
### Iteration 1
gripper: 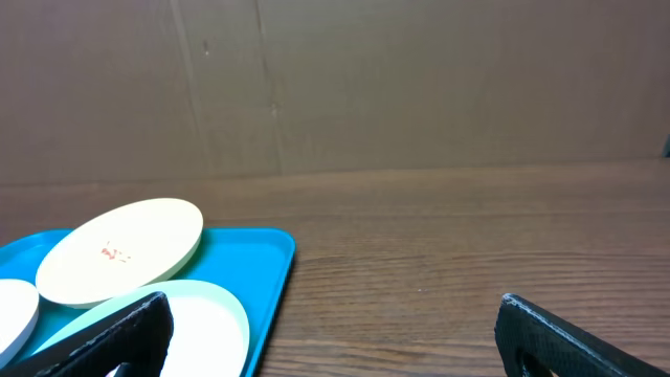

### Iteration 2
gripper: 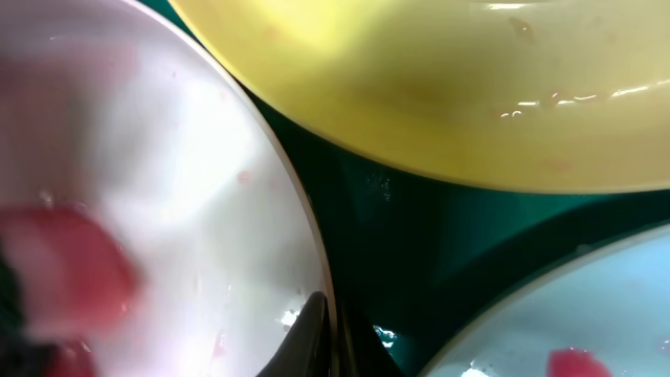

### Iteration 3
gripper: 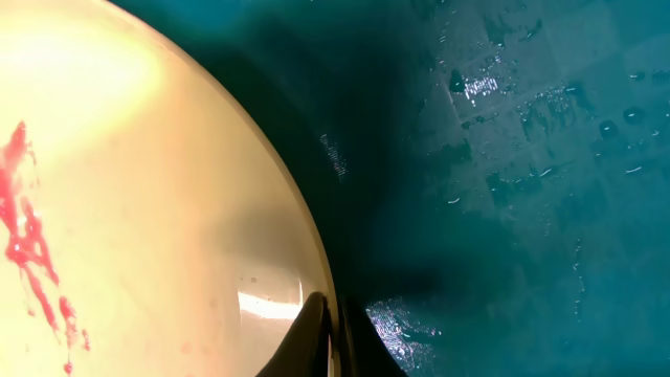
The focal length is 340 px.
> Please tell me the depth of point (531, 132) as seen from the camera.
8.3 cm
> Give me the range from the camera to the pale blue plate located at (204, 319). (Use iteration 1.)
32.6 cm
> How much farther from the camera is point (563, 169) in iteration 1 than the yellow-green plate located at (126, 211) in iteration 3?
48.6 cm
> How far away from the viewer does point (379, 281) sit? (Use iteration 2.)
10.0 cm
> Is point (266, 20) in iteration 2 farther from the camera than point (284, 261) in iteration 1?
no
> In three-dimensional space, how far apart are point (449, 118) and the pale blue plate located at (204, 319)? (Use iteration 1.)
49.5 cm
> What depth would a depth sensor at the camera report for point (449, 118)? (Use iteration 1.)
59.8 cm
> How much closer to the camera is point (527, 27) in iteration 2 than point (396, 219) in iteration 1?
40.4 cm
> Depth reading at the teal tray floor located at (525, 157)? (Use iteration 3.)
8.5 cm
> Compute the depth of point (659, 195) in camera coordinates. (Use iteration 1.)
48.4 cm
